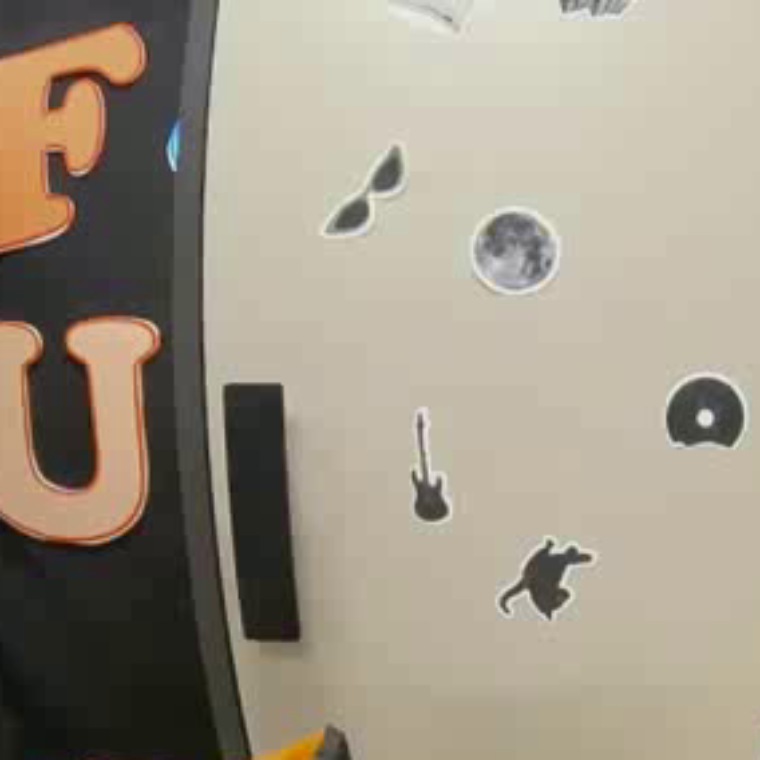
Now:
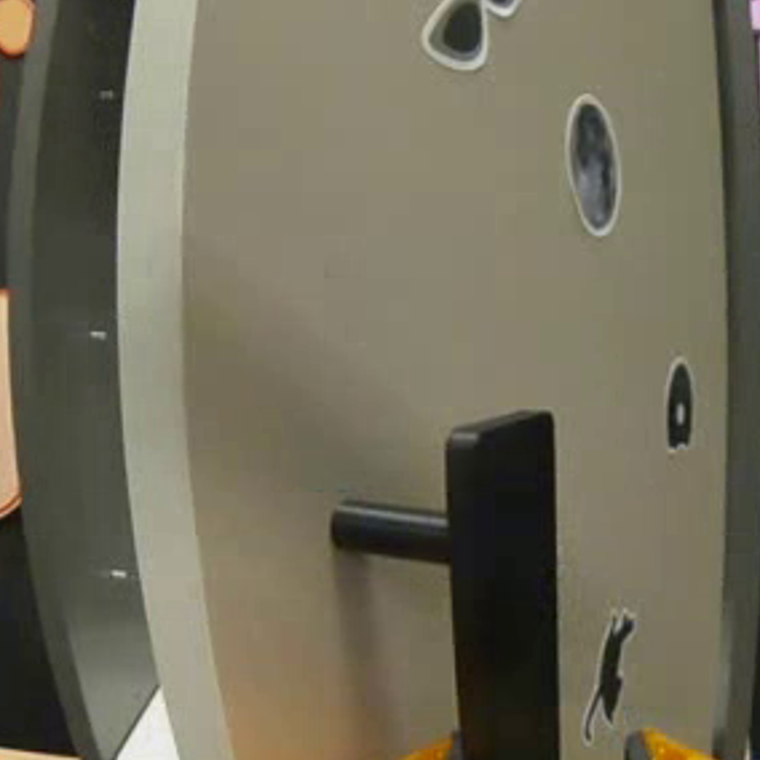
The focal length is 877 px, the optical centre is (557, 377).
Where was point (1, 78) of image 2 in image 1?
[109, 108]
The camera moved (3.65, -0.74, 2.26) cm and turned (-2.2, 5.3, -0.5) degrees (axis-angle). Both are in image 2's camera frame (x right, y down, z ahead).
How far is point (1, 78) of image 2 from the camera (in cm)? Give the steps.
Match in image 1: (109, 108)
Lens distortion: too large to triangulate
Estimated depth: about 81.4 cm
